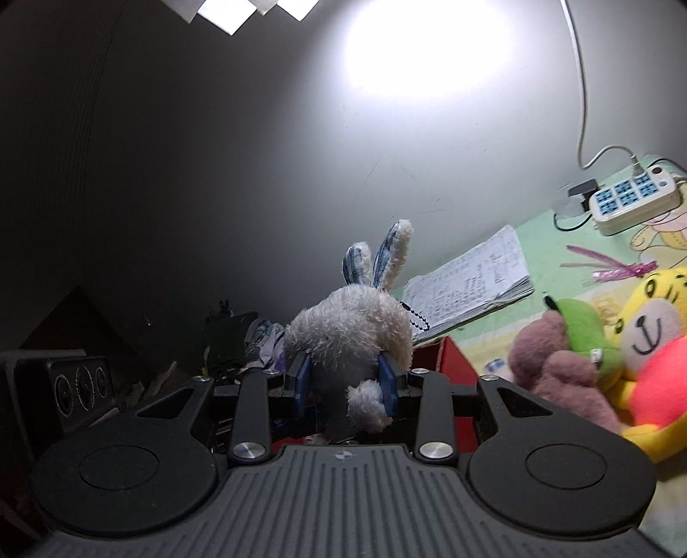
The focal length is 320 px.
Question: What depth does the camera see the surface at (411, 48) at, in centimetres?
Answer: 47.0 centimetres

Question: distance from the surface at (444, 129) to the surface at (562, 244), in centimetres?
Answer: 30.8 centimetres

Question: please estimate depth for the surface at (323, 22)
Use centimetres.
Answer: 48.0 centimetres

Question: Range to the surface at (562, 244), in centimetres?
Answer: 45.9 centimetres

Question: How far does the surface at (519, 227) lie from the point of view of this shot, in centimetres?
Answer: 59.8 centimetres

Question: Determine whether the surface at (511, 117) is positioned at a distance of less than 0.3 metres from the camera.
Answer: no

